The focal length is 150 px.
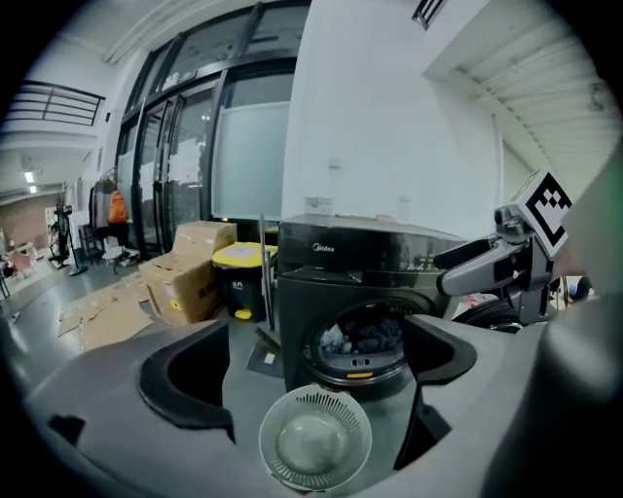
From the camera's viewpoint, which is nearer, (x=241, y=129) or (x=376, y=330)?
(x=376, y=330)

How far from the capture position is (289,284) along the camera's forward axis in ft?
1.13

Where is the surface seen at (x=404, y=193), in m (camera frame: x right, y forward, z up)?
(0.721, 1.050, 0.448)

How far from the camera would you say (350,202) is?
108.6cm

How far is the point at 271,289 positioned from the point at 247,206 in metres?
1.08

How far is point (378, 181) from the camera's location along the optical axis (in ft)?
3.38

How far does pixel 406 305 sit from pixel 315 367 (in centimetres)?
37.8

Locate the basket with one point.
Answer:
(315, 450)

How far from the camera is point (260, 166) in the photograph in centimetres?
129.2

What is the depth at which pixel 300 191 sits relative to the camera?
1056 millimetres

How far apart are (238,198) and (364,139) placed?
1295 millimetres

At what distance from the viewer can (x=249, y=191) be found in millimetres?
1371

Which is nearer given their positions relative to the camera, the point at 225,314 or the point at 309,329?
the point at 309,329

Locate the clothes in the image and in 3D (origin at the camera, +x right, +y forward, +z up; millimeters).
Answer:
[361,335], at (223, 637, -424)

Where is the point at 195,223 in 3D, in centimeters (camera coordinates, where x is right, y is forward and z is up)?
(-111.9, 113.8, 23.2)

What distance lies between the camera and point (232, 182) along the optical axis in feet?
4.40

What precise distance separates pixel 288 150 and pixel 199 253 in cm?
103.1

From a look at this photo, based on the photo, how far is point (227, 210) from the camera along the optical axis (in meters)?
1.43

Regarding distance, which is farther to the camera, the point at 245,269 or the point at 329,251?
the point at 245,269
